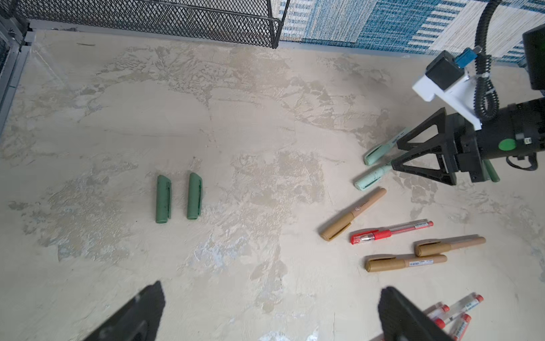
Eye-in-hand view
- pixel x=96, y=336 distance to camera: 67 millimeters.
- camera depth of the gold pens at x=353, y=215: 330 millimeters.
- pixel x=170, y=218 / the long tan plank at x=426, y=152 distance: Not in frame.
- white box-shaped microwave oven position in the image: Can't see any white box-shaped microwave oven.
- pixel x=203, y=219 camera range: 295 millimeters.
